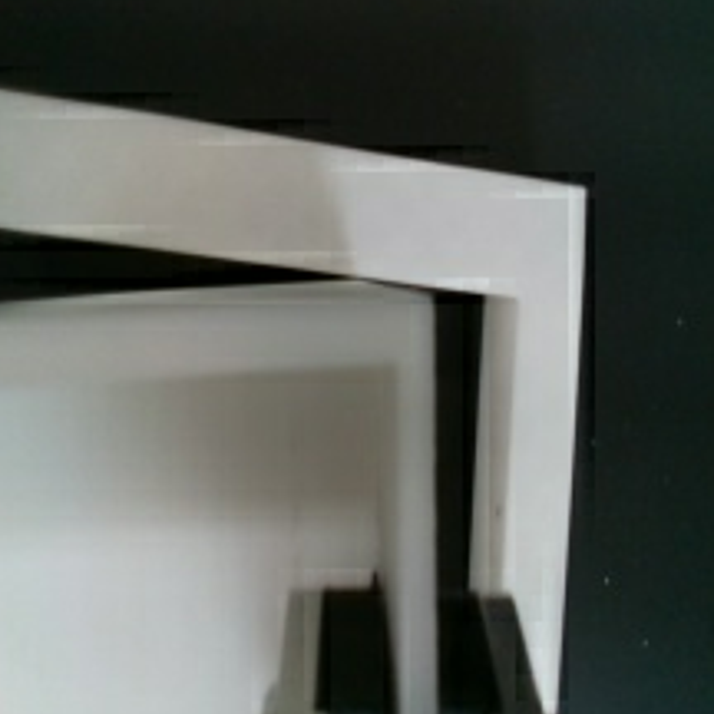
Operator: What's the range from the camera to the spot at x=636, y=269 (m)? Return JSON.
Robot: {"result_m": 0.191}
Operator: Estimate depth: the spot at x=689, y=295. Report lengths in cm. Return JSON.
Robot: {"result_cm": 19.4}
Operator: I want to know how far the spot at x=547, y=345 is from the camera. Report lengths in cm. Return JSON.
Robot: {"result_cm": 15.9}
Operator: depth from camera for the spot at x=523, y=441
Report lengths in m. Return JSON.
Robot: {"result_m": 0.159}
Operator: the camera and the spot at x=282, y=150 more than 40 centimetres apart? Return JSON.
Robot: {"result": false}
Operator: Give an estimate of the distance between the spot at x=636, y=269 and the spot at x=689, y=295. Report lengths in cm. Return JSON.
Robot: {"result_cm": 2.2}
